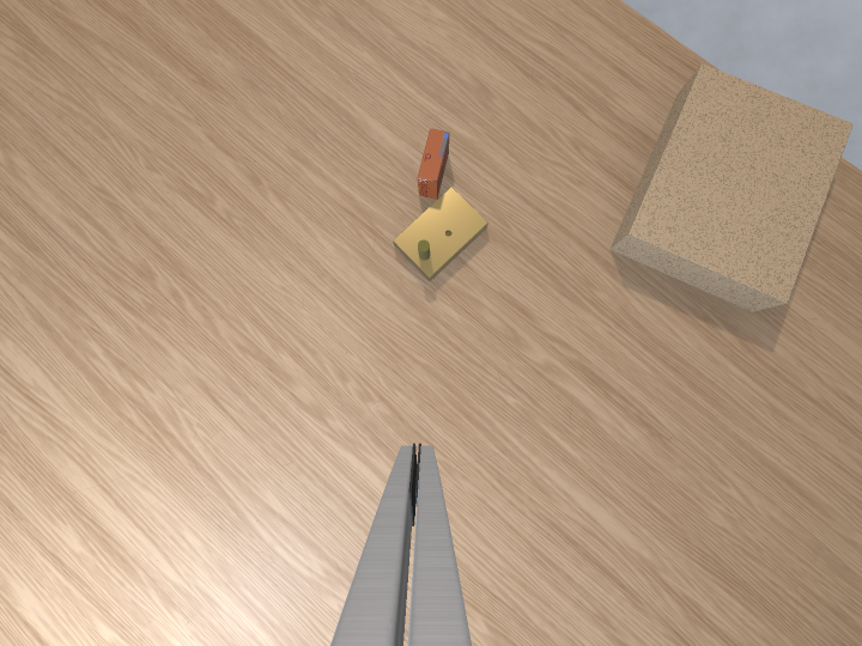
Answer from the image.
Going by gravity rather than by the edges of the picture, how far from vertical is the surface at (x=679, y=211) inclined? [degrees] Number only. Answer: 90
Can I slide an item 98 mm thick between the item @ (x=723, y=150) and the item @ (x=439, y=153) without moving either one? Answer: yes
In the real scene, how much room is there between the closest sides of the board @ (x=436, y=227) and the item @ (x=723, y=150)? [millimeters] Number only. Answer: 121
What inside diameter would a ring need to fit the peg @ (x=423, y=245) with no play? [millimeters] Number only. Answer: 11
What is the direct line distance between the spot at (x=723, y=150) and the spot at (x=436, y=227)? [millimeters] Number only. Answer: 267
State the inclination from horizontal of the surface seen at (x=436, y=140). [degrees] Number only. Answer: 0
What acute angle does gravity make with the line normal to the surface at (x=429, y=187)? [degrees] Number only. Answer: 90
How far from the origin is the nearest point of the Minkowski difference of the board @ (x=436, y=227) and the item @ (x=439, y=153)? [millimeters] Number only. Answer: 5
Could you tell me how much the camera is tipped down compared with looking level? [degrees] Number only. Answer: 81
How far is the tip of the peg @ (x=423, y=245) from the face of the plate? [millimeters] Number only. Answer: 27
